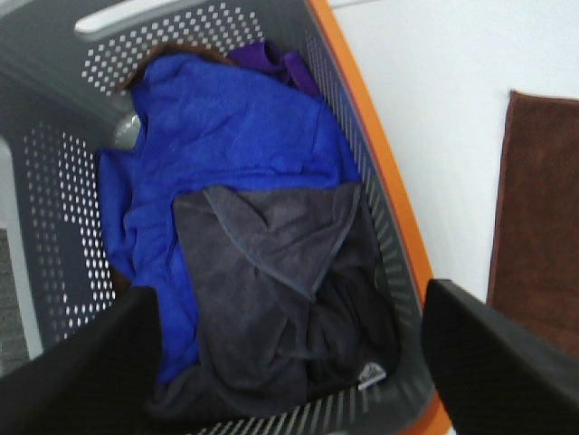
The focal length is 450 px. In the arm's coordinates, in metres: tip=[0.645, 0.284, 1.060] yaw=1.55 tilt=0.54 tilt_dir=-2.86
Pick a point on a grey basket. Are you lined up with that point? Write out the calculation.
Grey basket: at (63, 112)
Where the gripper would land: (334, 283)
Offset right in the picture ≈ -0.255 m
Offset up in the picture ≈ 0.153 m
Picture right, in the arm's axes = (cos(yaw), sin(yaw)) = (cos(1.55), sin(1.55)) = (0.021, 1.000)
Picture up, in the arm's axes = (-sin(yaw), cos(yaw)) = (-1.000, 0.021)
Move = offset right * picture right + offset up * picture up = -0.255 * (0.021, 1.000) + 0.153 * (-1.000, 0.021) = (-0.158, -0.252) m
Goal = tip + move = (0.645, 0.284) + (-0.158, -0.252) = (0.487, 0.032) m
Length of the move = sqrt((-0.158)^2 + (-0.252)^2) = 0.297 m
Lined up (within 0.02 m)? 0.297 >= 0.02, so no
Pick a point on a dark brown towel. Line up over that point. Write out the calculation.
Dark brown towel: at (534, 287)
Where the gripper would land: (334, 283)
Offset right in the picture ≈ 0.179 m
Offset up in the picture ≈ -0.001 m
Picture right, in the arm's axes = (cos(yaw), sin(yaw)) = (cos(1.55), sin(1.55)) = (0.021, 1.000)
Picture up, in the arm's axes = (-sin(yaw), cos(yaw)) = (-1.000, 0.021)
Move = offset right * picture right + offset up * picture up = 0.179 * (0.021, 1.000) + (-0.001) * (-1.000, 0.021) = (0.005, 0.179) m
Goal = tip + move = (0.645, 0.284) + (0.005, 0.179) = (0.650, 0.463) m
Length of the move = sqrt(0.005^2 + 0.179^2) = 0.179 m
Lined up before the move (within 0.02 m)? 0.179 >= 0.02, so no
